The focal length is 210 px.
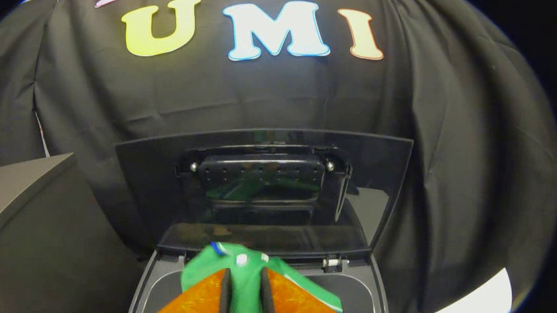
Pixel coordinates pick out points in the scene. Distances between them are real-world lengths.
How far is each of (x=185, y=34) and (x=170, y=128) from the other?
430 millimetres

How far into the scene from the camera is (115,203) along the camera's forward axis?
2.452ft

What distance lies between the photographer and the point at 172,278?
275mm

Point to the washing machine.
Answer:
[359, 290]

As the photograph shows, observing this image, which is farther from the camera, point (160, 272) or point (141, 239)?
point (141, 239)

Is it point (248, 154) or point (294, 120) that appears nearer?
point (248, 154)

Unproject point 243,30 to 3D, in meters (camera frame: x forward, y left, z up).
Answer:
(0.632, 0.101, 0.534)

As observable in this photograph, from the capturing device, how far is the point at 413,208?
743 mm

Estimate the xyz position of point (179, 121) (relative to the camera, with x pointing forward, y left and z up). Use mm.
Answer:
(721, 358, 159)

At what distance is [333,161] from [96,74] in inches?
35.84

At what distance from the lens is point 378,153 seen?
0.233 m

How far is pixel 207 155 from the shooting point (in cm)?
23.4

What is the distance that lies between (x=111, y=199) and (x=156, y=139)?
2.742 ft

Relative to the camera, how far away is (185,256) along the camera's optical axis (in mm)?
296

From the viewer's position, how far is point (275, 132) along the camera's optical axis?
21.9 centimetres

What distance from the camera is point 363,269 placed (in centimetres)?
27.0

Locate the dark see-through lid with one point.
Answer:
(263, 188)

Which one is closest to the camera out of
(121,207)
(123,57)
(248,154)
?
(248,154)

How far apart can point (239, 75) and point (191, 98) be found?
195 mm
